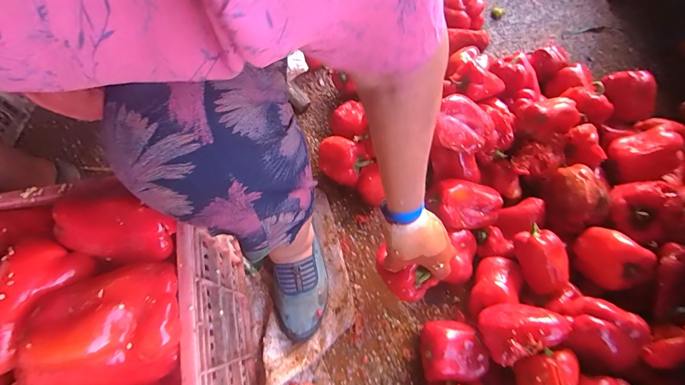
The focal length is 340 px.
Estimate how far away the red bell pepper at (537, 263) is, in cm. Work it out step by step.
Opposite edges: (532, 223), (558, 291)
Physical size ≈ 12.3 cm
Size in pixels = √((558 - 532)² + (291 - 223)²) = 73 px
Depth = focal length × physical size / size in pixels = 340 × 12.3 / 73 = 57.3 cm
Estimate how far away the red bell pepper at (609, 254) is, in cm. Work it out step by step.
Opposite edges: (574, 258), (657, 258)
Physical size ≈ 13.5 cm
Size in pixels = 657 - 574 = 83 px
Depth = focal length × physical size / size in pixels = 340 × 13.5 / 83 = 55.3 cm
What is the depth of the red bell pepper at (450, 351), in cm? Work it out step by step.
Opposite edges: (419, 351), (487, 351)
Physical size ≈ 11.3 cm
Size in pixels = 487 - 419 = 68 px
Depth = focal length × physical size / size in pixels = 340 × 11.3 / 68 = 56.5 cm
